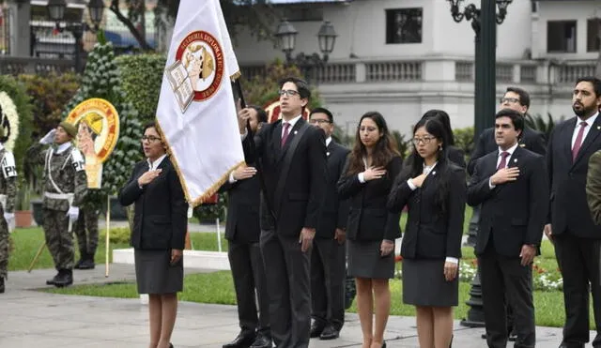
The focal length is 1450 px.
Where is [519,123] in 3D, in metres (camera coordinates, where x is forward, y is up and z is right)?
(11.88, 0.42, 1.80)

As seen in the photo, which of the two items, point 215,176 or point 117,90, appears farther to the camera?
point 117,90

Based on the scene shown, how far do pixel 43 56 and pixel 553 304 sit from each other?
35.8m

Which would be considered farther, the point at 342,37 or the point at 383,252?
the point at 342,37

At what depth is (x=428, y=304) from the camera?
10.9 meters

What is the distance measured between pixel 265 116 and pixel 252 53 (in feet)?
124

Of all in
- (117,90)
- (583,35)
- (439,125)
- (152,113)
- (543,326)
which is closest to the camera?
(439,125)

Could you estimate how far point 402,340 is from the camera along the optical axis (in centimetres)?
1343

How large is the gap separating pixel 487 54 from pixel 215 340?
14.6ft

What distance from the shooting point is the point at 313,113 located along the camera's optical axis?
559 inches

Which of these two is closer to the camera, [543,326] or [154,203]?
[154,203]

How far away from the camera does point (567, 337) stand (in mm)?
12078

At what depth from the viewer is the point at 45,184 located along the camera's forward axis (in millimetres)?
18594

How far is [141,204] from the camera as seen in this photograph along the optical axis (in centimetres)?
1210

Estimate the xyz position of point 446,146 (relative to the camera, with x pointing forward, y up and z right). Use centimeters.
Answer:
(1120, 21, 113)

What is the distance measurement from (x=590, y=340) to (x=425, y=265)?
2.83 m

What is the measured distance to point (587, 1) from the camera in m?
48.8

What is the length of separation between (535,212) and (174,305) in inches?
121

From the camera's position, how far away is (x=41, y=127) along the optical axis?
39938mm

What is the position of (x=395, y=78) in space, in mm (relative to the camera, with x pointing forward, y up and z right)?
(48188, 3184, 3169)

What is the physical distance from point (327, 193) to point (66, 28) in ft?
87.2

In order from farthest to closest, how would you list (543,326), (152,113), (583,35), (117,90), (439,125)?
1. (583,35)
2. (152,113)
3. (117,90)
4. (543,326)
5. (439,125)

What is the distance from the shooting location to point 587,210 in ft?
38.8
